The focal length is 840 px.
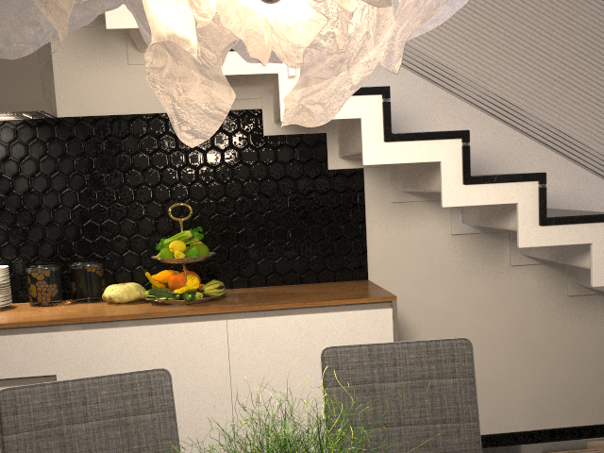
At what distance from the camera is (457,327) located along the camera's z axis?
409 cm

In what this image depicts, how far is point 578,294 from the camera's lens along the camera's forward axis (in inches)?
163

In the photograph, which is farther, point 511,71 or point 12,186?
point 12,186

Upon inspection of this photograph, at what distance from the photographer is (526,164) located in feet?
13.4

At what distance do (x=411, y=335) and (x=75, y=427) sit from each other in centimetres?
231

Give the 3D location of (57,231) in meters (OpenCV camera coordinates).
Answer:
(-1.12, 0.03, 3.83)

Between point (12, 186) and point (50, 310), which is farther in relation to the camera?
point (12, 186)

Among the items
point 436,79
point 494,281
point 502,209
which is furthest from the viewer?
point 494,281

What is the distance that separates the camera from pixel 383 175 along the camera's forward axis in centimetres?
401

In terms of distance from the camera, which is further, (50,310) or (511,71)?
(50,310)

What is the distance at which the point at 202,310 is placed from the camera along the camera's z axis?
3.33m

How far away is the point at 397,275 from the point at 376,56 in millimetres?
2712

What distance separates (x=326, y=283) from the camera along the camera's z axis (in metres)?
3.96

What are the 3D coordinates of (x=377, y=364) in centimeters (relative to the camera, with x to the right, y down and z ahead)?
(21, 38, 230)

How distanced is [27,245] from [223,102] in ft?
8.49

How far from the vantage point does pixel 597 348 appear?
4181 millimetres

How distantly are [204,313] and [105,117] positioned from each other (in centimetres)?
110

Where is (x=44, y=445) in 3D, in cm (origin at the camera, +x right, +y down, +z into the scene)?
(-63, 53, 200)

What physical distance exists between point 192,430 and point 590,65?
2.08 meters

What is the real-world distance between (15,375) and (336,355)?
1.58 m

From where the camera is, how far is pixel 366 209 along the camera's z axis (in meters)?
4.01

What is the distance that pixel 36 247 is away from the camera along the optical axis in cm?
382

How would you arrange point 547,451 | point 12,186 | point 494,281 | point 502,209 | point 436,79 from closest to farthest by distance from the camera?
point 547,451 → point 436,79 → point 502,209 → point 12,186 → point 494,281
